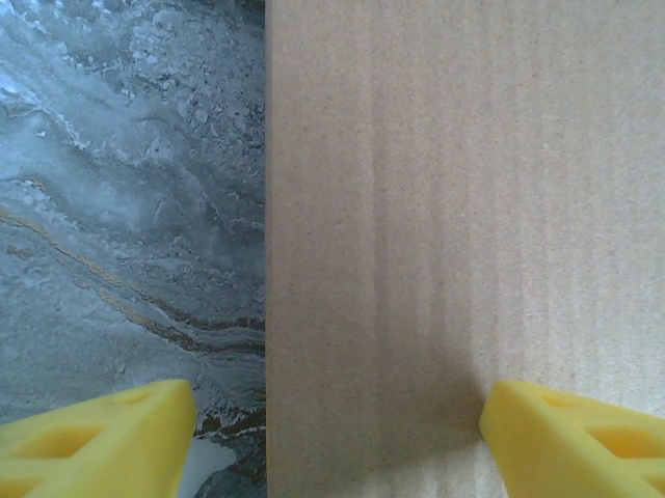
Tell me the distance between the camera and the cardboard at (x=468, y=208). Measure in mm. A rough figure will do.
102 millimeters
how far away is the cardboard at (x=468, y=208) from the surface at (x=224, y=445)
Measure in mm. A rough figure will do.
98 millimeters
Let me know the depth of the surface at (x=453, y=63). Measure in mm. A rough figure will do.
106 millimeters
what is distance between the surface at (x=546, y=165) and the surface at (x=403, y=385)
Measure in mm. A rough figure will do.
69 millimeters
what is the distance from camera to the surface at (x=628, y=106) minus the distance to the surface at (x=41, y=218)
Measure in mm. A rough figure will do.
21 millimeters
What is the depth value of the surface at (x=77, y=337) (mm)? A rough figure will do.
98 millimeters
How far apart are the surface at (x=77, y=337) and the surface at (x=453, y=63) in real space, point to point (mm)? A rough figure will do.
117 millimeters
camera to the surface at (x=546, y=165) distance pls
Measure in mm. A rough figure will do.
109 millimeters
